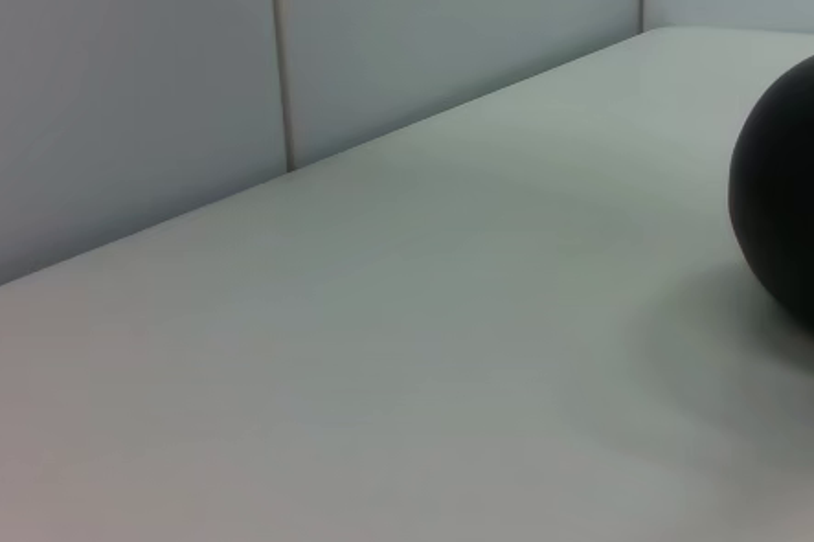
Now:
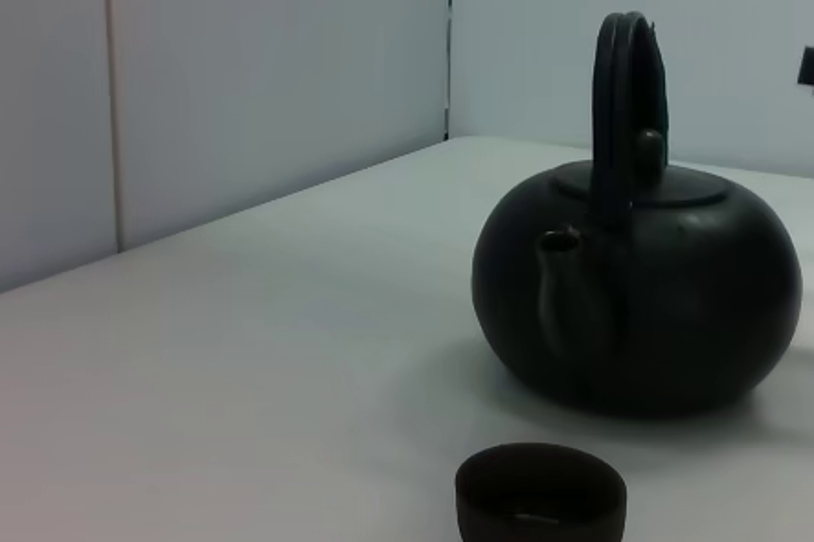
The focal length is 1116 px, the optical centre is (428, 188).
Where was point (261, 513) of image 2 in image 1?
[488, 506]
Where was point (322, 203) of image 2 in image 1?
[509, 109]
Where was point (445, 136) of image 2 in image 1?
[640, 29]
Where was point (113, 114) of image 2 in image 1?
[274, 14]
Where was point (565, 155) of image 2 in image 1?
[785, 44]
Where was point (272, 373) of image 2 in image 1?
[478, 315]
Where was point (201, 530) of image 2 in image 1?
[413, 528]
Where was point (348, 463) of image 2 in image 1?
[590, 436]
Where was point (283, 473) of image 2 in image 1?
[509, 448]
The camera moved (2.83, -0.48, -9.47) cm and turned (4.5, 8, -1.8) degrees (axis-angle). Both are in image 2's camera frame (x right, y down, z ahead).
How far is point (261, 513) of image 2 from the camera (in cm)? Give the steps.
Same point in image 1: (488, 506)
Lens distortion: small
Corrected for the turn = (488, 506) rotated by (-4.5, -8, 1.8) degrees = (320, 604)
Shift in y = 604 - 513 = 91 px
Pixels from centre = 604 - 188 = 416 px
Depth = (focal length · move down - pixels from centre · move ahead) / shift = (1116 · (-0.48) - 416 · (-9.47)) / 91 = (-535.68 - (-3939.52)) / 91 = 3403.84 / 91 = 37.4 cm
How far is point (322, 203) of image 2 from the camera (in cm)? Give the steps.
Same point in image 1: (509, 109)
Lens distortion: small
Corrected for the turn = (509, 109) rotated by (-4.5, -8, 1.8) degrees = (354, 197)
Shift in x = 354 - 322 = 32 px
Pixels from centre = 354 - 428 = -74 px
Depth = (focal length · move right - pixels from centre · move ahead) / shift = (1116 · 2.83 - (-74) · (-9.47)) / 32 = (3158.28 - 700.78) / 32 = 2457.5 / 32 = 76.8 cm
